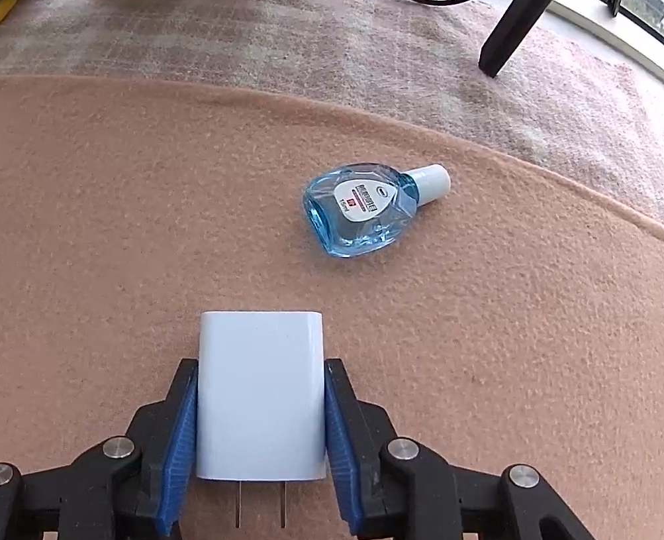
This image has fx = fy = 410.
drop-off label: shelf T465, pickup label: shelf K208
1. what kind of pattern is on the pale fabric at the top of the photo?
it has a faint checked pattern in pale pinkish and off-white tones.
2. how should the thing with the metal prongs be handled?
hold it by the sides of its body and avoid bending the prongs.
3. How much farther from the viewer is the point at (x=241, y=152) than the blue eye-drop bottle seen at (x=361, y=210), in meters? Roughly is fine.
about 0.02 m
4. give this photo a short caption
gripper at work on a soft tan cloth
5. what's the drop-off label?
shelf T465
